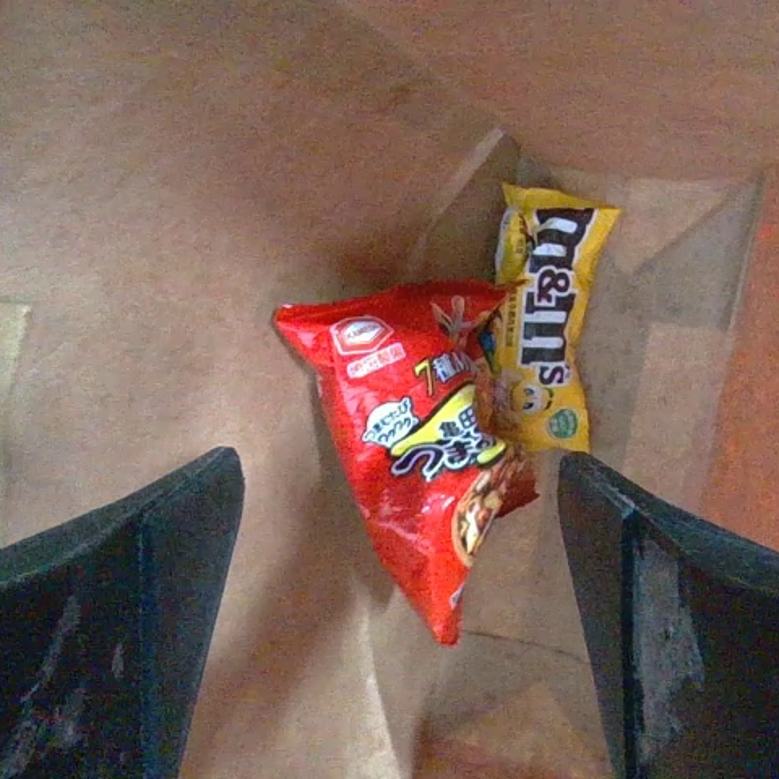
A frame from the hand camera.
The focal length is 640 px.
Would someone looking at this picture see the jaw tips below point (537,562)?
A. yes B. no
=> B. no
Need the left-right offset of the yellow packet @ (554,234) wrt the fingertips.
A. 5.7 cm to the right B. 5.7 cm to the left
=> A. 5.7 cm to the right
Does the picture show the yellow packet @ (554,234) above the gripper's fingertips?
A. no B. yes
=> B. yes
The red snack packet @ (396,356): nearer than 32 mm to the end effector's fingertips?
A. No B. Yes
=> A. No
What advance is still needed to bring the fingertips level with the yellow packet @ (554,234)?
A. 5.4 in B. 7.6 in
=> A. 5.4 in
